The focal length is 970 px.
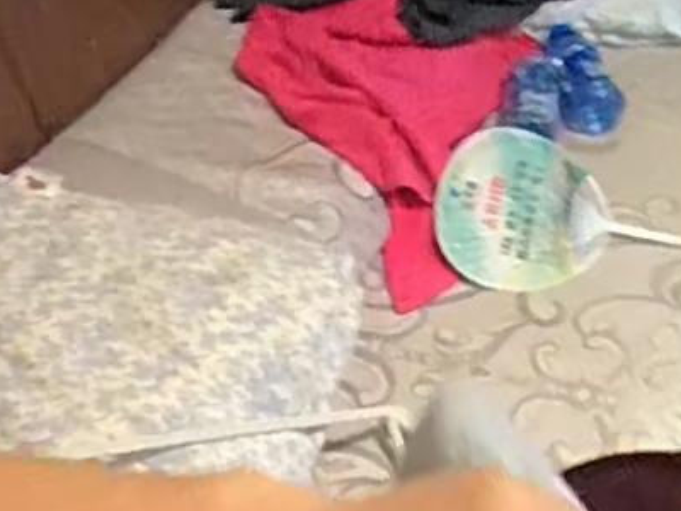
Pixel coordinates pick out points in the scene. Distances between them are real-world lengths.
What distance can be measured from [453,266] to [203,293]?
325 mm

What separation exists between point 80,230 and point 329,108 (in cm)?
36.7

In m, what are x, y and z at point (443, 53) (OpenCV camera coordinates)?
(0.139, -0.272, 1.307)

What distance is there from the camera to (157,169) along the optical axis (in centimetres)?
109.8

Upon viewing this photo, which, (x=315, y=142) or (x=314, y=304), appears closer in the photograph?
(x=314, y=304)

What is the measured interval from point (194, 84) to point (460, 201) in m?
0.353

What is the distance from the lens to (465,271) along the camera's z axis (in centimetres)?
109.7

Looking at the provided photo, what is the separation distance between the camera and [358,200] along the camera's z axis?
3.683 feet

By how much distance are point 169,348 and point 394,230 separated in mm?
357

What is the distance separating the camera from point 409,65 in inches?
49.66

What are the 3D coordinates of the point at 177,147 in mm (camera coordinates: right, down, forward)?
(-184, -123, 1115)

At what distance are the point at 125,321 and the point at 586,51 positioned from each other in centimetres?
78.7

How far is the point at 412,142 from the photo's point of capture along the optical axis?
1.206m

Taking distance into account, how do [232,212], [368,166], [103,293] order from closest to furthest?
[103,293] < [232,212] < [368,166]

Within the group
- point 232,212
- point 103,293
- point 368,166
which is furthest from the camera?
point 368,166

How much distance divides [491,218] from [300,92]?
0.933 feet

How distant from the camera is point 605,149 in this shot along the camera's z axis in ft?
4.019

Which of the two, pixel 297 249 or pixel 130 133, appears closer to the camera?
pixel 297 249

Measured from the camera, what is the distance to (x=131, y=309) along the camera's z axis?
0.875 metres

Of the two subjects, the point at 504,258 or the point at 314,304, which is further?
the point at 504,258

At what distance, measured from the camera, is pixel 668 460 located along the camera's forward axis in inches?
33.34

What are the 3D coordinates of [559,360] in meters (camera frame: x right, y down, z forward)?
(0.225, 0.108, 0.993)

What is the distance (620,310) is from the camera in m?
1.040
